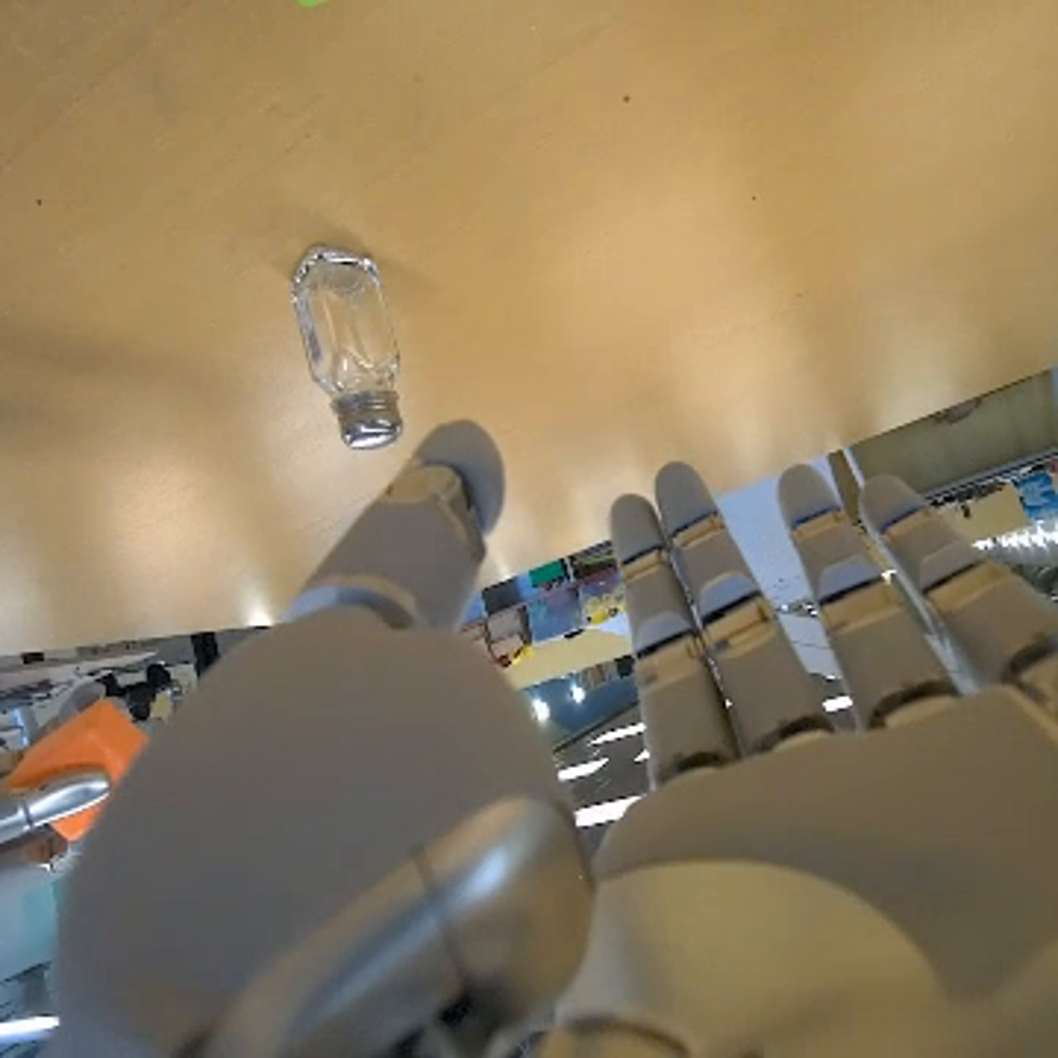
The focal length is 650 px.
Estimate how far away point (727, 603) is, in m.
0.153
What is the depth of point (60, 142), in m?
0.255
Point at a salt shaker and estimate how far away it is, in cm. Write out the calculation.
Pixel: (345, 342)
Edge pixels: (306, 358), (394, 334)
Apparent span = sqrt((394 - 306)**2 + (358 - 334)**2) = 91 px
True span ~ 4.8 cm
Distance from the camera = focal length * true span / apparent span = 650 * 4.8 / 91 = 34.3 cm
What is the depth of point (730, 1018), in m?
0.064
